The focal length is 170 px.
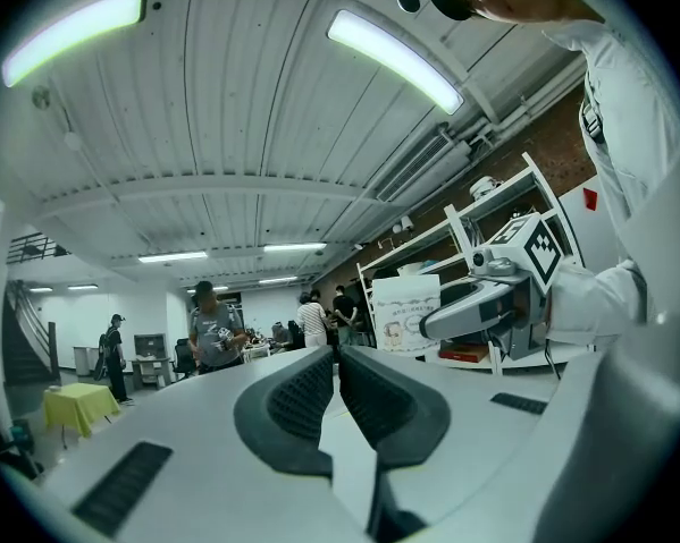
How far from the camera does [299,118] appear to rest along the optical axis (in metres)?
1.298

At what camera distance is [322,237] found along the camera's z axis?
422.0cm

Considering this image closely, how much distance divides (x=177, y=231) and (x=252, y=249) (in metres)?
1.614

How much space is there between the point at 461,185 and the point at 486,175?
421 mm

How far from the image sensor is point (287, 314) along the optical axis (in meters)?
5.189

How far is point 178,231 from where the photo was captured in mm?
2304

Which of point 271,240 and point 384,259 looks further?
point 271,240

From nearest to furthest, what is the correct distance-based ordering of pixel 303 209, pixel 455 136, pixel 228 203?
pixel 455 136 < pixel 228 203 < pixel 303 209

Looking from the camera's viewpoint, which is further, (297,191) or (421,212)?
(421,212)

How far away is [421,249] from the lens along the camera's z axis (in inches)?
118.74

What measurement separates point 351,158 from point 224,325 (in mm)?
2469

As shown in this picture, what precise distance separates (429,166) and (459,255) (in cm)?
129.4

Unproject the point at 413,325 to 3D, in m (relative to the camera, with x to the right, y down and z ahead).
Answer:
(0.074, 0.055, 0.163)

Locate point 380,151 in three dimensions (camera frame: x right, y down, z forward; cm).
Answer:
(55.8, -159.7, 196.3)

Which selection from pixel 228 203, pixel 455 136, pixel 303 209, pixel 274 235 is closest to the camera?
pixel 455 136

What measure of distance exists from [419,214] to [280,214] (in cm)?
255.4

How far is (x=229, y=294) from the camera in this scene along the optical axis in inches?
184.66

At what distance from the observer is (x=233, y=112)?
3.348 feet

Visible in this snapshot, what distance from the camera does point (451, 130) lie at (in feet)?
5.476

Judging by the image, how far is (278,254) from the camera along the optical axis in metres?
4.413

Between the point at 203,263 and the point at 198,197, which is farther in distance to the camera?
the point at 203,263

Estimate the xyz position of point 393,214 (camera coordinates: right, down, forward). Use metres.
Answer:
(1.150, -1.208, 3.490)

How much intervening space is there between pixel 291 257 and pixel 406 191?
3.567 meters
